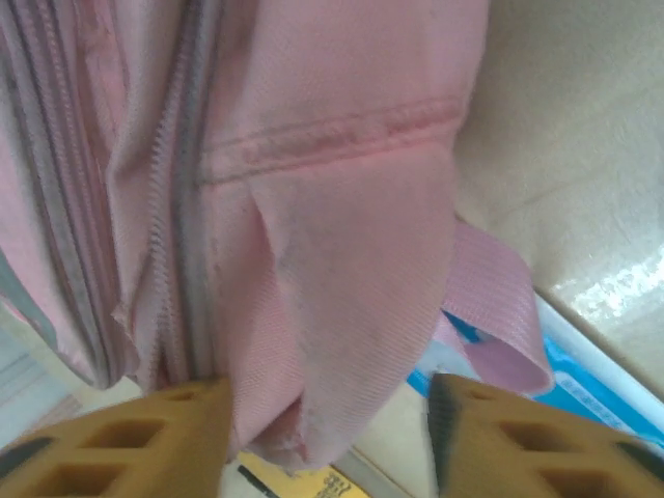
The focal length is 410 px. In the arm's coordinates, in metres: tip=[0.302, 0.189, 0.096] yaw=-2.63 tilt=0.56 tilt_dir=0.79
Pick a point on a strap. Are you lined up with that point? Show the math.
Strap: pixel (493, 312)
Spot straight below the gripper: (338, 401)
Error right in the picture ~ 0.023 m
Error up in the picture ~ -0.010 m, after correcting for the viewing angle (in raw pixels, the point is above the landing spot)
Picture right, in the arm's axes = (cos(yaw), sin(yaw)) = (cos(-2.63), sin(-2.63)) = (-0.872, -0.490)
Picture up, in the arm's axes = (-sin(yaw), cos(yaw)) = (0.490, -0.872)
Move = error right * picture right + error up * picture up = 0.023 * (-0.872, -0.490) + (-0.010) * (0.490, -0.872) = (-0.025, -0.003) m
Target = tip + move = (0.302, 0.189) + (-0.025, -0.003) = (0.277, 0.186) m
Length of the move = sqrt((-0.025)**2 + (-0.003)**2) = 0.025 m
Lined up (within 0.02 m)? 0.025 >= 0.02, so no
